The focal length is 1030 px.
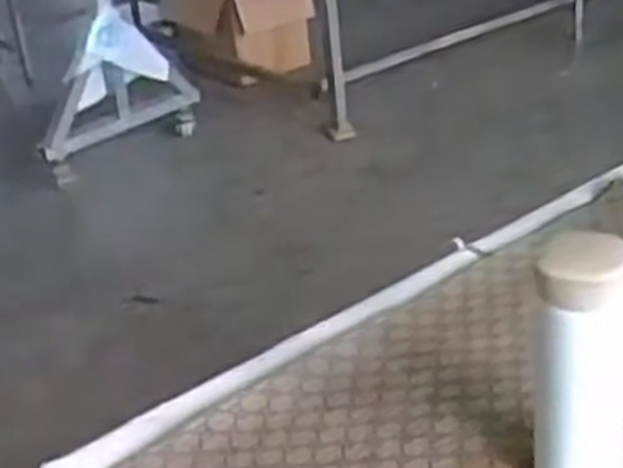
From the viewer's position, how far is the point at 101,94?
7.727ft

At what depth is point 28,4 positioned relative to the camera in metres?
2.380

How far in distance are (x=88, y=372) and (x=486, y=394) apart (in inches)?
61.38

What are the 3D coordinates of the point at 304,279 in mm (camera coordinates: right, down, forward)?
(-14, 97, 2201)

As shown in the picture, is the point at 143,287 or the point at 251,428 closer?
the point at 251,428

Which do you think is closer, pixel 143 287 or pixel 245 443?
pixel 245 443

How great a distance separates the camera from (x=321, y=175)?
232.3 cm

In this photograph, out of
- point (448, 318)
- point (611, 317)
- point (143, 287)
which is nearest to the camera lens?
point (611, 317)

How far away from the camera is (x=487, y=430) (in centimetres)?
71.1

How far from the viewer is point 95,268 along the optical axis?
2.319 metres

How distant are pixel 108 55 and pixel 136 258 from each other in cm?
44.4

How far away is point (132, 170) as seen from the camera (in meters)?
2.389

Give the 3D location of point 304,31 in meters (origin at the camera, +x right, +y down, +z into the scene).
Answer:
(-0.017, -0.515, 2.633)

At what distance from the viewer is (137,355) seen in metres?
2.188

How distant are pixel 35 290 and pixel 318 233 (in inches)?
25.08

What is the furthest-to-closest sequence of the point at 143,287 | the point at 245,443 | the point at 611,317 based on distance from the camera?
the point at 143,287
the point at 245,443
the point at 611,317

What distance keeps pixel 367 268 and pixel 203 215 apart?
0.411 meters

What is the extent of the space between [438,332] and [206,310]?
4.779ft

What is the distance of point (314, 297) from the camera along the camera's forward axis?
2177 mm

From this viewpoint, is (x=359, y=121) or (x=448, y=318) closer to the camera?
(x=448, y=318)

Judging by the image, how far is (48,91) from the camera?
7.910 feet

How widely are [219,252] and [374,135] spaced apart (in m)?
0.460

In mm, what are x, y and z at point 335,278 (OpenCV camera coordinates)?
(51, 93, 2183)
